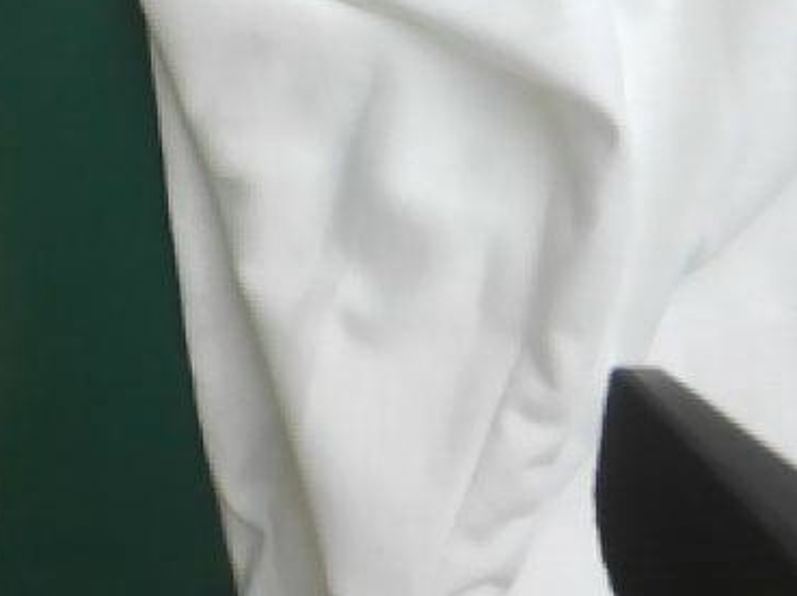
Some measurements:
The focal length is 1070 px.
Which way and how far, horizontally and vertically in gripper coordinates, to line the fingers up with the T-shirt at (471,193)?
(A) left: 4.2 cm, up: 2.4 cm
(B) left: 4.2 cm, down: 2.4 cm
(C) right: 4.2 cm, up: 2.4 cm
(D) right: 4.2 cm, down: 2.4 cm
(D) right: 4.2 cm, down: 2.4 cm
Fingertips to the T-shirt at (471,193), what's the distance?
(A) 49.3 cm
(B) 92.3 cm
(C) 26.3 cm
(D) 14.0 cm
(D) 14.0 cm
